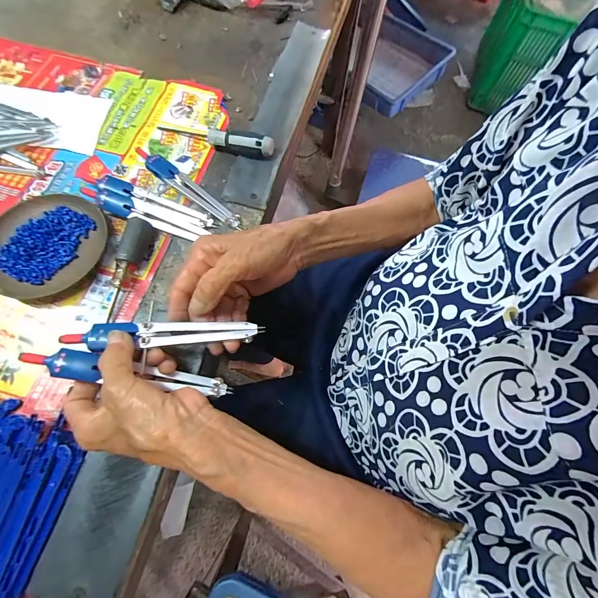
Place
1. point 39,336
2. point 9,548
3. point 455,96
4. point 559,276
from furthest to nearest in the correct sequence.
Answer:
point 455,96, point 39,336, point 9,548, point 559,276

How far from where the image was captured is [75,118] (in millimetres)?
397

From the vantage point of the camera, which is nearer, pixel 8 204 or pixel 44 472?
pixel 44 472

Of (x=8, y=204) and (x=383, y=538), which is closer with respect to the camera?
(x=383, y=538)

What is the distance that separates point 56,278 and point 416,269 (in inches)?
13.04

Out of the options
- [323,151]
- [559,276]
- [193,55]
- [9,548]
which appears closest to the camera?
[559,276]

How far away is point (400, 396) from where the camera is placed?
0.768 feet

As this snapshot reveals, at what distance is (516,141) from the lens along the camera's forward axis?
0.23m

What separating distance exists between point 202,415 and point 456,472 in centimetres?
15.8

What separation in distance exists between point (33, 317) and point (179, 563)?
79.8cm

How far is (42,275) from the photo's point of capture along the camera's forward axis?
0.31 meters

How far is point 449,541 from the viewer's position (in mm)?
200

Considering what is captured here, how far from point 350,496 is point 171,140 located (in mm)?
418

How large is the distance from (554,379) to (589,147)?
117mm

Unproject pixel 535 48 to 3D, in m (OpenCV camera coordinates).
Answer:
(0.915, -0.968, 1.225)

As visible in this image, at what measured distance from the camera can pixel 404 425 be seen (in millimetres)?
226

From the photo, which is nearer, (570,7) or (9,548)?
(9,548)

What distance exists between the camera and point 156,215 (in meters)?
0.34

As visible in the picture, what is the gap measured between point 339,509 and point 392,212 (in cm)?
25.4

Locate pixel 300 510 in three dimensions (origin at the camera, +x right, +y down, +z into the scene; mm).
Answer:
(1, 130, 195)

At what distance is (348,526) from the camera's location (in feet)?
0.65

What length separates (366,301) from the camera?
293 mm

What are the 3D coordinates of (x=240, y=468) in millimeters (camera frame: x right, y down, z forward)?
(-36, 105, 196)
